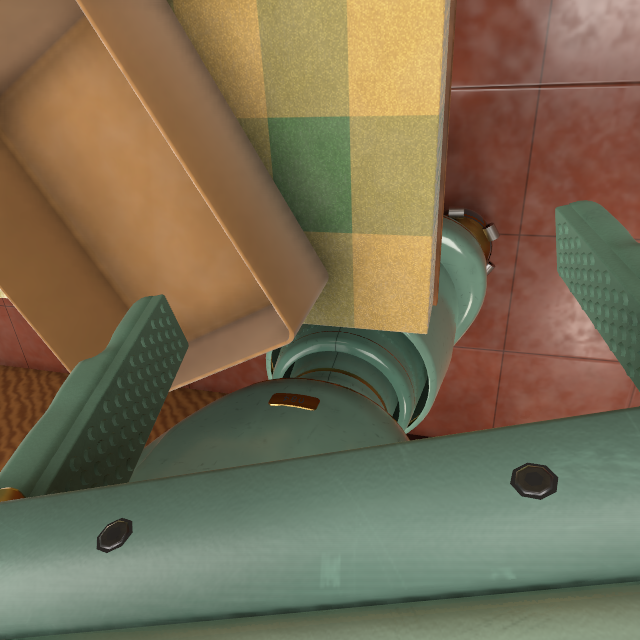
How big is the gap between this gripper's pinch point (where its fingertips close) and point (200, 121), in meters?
0.351

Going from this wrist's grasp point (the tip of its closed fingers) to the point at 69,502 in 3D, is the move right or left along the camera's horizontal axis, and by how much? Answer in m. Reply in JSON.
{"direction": "left", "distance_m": 0.044}

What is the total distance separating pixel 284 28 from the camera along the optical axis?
46.1 centimetres

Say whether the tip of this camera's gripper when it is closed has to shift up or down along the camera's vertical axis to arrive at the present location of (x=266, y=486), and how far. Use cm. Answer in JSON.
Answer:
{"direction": "down", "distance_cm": 3.2}

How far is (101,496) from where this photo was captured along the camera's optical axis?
72 millimetres

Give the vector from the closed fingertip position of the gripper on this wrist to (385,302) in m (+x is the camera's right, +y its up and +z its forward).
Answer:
(0.060, 0.008, 0.412)

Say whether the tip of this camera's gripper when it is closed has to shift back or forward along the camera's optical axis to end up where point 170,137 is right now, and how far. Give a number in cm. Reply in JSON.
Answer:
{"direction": "forward", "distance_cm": 24.9}

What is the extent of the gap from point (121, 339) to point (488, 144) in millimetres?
1200

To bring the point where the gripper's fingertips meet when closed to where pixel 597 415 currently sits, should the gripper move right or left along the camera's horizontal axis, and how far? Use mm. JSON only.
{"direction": "right", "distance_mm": 23}

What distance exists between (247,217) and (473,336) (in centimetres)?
108.7

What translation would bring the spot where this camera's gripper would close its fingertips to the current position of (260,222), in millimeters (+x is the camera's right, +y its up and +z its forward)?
(-63, 77, 321)

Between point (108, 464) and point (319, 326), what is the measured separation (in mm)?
749

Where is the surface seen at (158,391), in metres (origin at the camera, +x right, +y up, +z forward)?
(-0.044, -0.019, 0.143)

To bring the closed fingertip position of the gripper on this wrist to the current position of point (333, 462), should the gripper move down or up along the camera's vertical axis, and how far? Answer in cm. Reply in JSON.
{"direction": "down", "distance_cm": 2.9}

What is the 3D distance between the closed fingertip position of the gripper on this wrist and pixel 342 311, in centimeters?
43.2

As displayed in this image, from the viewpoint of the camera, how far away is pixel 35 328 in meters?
0.536

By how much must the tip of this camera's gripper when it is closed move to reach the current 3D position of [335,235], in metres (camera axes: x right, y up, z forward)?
(0.006, 0.076, 0.390)

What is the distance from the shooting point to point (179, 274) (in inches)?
24.08

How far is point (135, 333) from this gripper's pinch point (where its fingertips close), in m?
0.062

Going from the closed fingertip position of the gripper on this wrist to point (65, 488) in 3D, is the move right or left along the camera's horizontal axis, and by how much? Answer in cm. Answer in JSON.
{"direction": "left", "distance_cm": 5.9}
